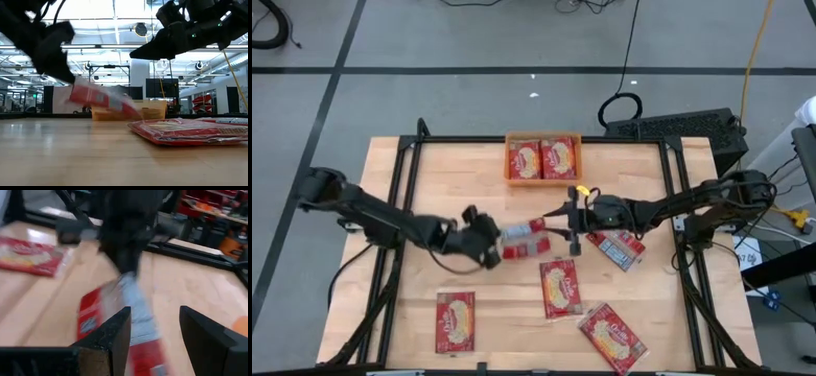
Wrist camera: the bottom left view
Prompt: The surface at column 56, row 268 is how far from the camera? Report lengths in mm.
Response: Depth: 362 millimetres.

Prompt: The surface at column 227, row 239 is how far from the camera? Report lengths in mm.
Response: Depth: 2541 millimetres.

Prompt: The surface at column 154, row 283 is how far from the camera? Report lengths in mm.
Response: Depth: 406 millimetres.

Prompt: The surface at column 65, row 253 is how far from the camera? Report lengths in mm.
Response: Depth: 407 millimetres.

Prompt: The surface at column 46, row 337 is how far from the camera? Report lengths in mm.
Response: Depth: 250 millimetres.

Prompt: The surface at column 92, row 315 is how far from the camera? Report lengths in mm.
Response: Depth: 214 millimetres.

